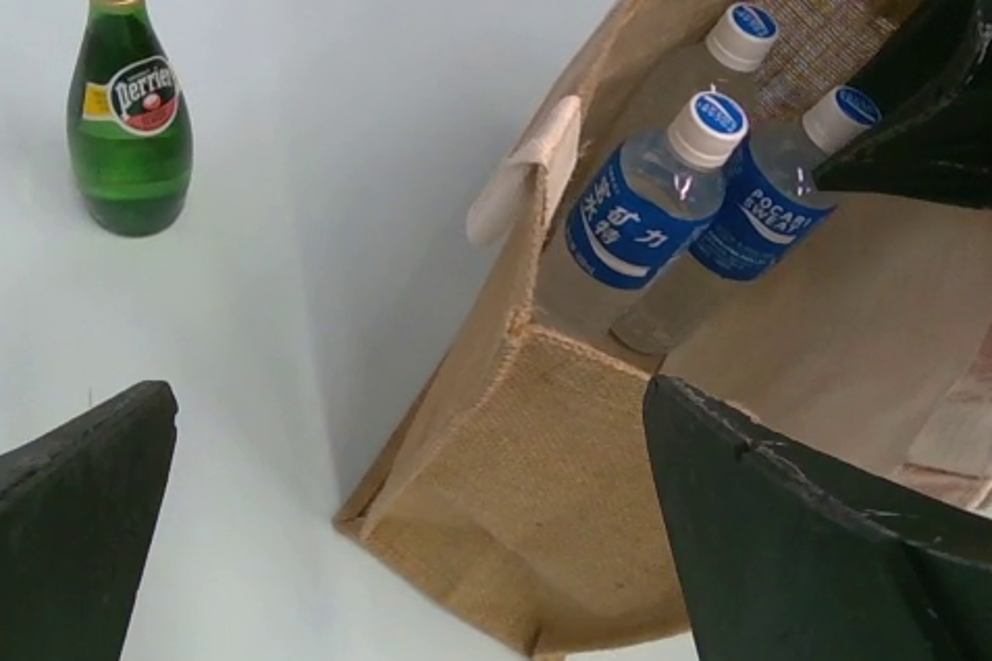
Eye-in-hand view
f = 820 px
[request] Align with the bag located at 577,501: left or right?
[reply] right
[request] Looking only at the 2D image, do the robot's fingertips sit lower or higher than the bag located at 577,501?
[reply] higher
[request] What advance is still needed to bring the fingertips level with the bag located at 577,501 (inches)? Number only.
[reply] 2.1
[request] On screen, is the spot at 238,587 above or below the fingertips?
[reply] below
